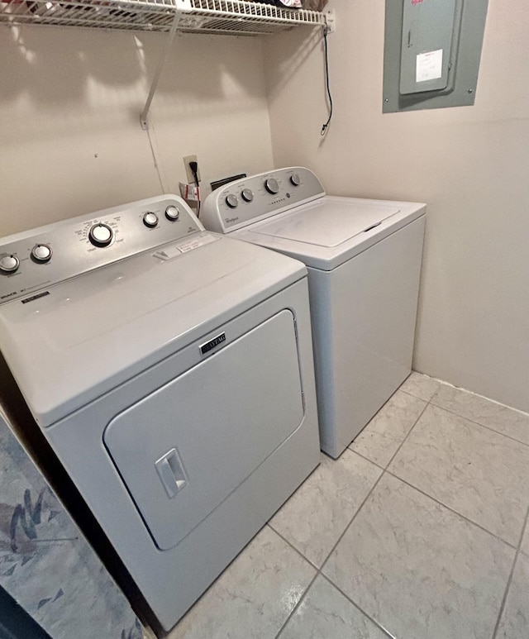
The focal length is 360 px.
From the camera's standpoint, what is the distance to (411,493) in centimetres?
136

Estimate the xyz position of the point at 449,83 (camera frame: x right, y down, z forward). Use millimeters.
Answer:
(629, -802, 1235)

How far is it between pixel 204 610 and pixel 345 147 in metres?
1.83

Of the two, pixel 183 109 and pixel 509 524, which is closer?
pixel 509 524

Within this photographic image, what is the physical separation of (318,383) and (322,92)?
1.26 meters

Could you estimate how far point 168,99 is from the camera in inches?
58.5

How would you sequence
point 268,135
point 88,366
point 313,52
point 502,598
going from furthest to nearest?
point 268,135, point 313,52, point 502,598, point 88,366

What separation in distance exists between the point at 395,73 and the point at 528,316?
1043mm

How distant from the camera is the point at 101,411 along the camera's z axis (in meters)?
0.72

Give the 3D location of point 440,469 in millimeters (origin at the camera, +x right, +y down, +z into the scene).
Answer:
(690, 588, 1426)

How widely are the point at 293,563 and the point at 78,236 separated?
1283mm

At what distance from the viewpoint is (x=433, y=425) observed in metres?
1.61

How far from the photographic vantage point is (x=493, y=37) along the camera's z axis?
112 cm

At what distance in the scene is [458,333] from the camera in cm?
164

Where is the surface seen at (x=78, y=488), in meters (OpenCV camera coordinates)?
(-0.38, 0.34, 0.74)

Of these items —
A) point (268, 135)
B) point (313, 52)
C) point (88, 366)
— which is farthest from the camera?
point (268, 135)

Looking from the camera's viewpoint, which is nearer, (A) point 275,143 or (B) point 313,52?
(B) point 313,52

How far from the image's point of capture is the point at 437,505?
1307 mm

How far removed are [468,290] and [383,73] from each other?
0.92m

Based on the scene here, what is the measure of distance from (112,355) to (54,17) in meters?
1.10

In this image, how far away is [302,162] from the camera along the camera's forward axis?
72.5 inches

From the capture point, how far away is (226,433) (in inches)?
39.1

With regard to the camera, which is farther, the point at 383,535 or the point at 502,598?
the point at 383,535
